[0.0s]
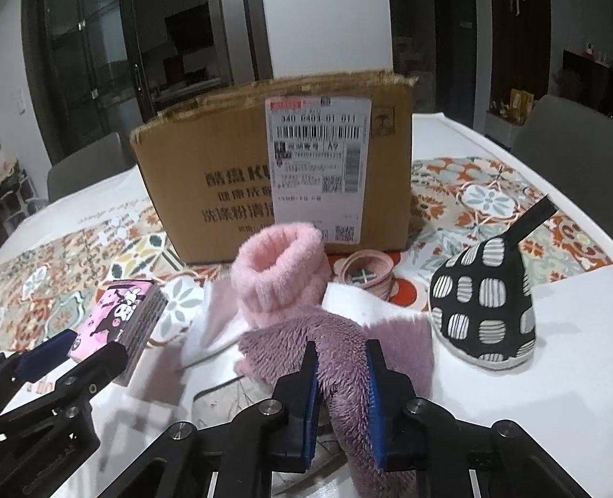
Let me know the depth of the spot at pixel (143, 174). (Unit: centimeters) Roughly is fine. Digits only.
23

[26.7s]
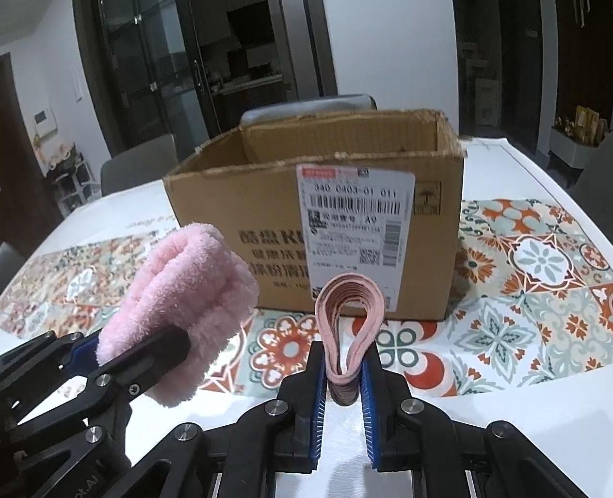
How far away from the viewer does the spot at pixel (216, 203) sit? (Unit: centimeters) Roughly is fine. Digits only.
22

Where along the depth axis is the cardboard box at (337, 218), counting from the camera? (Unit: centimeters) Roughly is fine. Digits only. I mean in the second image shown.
20

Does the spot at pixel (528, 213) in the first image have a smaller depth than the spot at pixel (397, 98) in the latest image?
yes

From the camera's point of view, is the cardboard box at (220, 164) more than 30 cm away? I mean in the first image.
no

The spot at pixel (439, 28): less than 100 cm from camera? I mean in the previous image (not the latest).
no

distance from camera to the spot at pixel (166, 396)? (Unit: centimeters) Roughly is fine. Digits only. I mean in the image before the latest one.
19

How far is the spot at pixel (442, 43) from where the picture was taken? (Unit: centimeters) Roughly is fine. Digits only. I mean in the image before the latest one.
249

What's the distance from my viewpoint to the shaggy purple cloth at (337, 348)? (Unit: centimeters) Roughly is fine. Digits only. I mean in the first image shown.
12

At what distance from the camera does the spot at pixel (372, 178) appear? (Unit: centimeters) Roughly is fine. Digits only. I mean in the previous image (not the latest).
22

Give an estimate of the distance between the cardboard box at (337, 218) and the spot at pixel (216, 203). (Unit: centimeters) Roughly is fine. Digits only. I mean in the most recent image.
9

